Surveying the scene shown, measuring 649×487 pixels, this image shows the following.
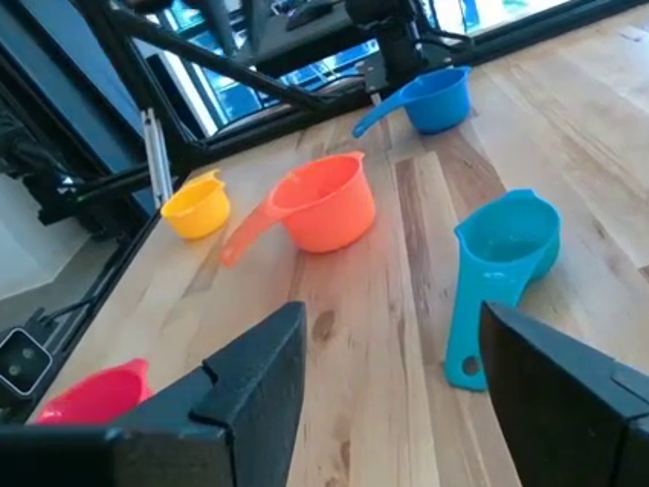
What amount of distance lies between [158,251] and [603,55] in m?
0.551

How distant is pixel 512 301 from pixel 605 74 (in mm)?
364

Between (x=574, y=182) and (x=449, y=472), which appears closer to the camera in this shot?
(x=449, y=472)

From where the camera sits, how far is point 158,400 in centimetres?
6.4

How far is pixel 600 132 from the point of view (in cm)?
40.7

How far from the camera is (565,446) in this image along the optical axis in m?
0.070

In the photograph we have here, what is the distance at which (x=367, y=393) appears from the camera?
0.283m

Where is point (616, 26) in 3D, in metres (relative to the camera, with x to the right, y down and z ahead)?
(0.364, -0.271, 0.591)

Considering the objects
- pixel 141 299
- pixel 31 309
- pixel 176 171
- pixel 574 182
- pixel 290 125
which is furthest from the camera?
pixel 31 309

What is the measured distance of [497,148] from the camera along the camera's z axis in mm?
455

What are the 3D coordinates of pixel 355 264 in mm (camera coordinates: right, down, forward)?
(25, 17, 393)

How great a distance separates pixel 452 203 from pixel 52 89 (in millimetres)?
2824

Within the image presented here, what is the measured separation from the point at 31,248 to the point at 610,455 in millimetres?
3454

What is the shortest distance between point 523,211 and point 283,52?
87.0 centimetres

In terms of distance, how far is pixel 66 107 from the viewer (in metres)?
2.695

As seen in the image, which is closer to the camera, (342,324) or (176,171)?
(342,324)

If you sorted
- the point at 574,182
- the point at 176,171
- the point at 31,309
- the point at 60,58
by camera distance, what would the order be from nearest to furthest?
1. the point at 574,182
2. the point at 176,171
3. the point at 60,58
4. the point at 31,309

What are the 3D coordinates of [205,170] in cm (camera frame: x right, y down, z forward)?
(-17.9, -11.1, 75.8)

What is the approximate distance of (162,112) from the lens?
740mm

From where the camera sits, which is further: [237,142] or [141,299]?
[237,142]

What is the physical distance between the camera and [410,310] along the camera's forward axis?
0.325 metres

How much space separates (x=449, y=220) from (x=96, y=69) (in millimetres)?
2890

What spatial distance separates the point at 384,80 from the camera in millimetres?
686
